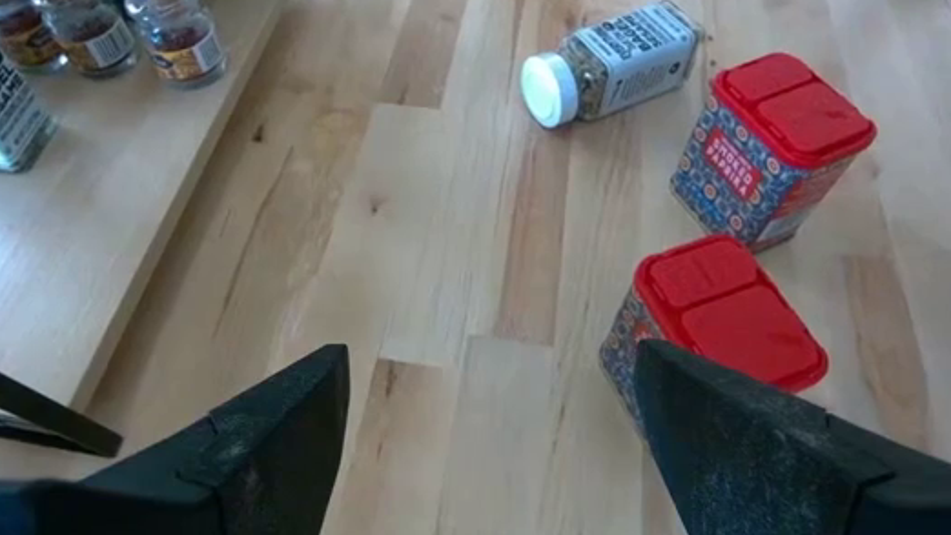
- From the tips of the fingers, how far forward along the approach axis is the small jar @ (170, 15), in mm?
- 242 mm
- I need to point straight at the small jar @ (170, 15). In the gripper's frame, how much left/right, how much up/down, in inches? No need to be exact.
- Left by 6 in, then up by 3 in
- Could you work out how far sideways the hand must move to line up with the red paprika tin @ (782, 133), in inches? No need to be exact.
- Right by 6 in
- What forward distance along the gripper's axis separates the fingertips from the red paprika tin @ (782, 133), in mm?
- 172 mm
